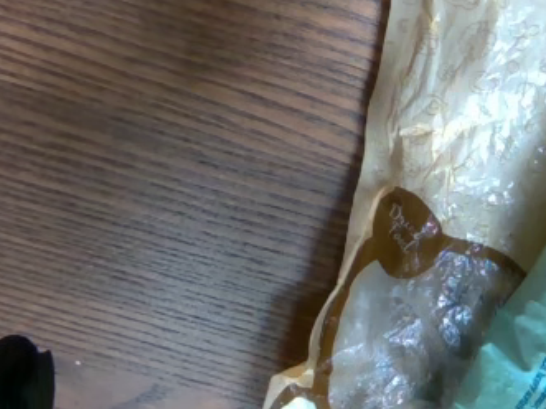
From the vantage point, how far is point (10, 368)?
0.295 feet

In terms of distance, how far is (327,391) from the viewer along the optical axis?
0.159 metres

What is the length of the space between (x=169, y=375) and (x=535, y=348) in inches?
4.79

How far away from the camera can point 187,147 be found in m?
0.156

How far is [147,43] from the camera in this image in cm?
14.5

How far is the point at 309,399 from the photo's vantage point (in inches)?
6.30

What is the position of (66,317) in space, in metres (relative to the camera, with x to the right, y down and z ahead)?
(-0.068, 0.037, 0.182)

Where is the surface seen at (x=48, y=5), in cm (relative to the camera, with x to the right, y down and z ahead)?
(-6.0, -5.3, 14.4)

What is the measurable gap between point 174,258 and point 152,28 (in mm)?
69

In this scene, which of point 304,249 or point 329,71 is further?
point 304,249

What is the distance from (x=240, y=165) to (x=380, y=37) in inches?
2.09

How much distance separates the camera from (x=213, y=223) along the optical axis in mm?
164

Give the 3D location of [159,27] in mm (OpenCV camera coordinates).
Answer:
(-30, -48, 143)

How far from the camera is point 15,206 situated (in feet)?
0.552

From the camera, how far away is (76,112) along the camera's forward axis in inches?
6.08

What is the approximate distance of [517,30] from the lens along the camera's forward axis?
112 mm

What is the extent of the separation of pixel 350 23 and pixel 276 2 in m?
0.020

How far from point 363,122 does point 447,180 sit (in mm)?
34

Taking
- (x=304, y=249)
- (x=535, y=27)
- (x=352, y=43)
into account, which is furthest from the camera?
(x=304, y=249)

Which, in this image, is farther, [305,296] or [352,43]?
[305,296]

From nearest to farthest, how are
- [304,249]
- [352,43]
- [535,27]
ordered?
[535,27] → [352,43] → [304,249]

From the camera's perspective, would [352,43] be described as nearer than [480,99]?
No

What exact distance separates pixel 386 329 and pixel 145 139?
0.281 feet
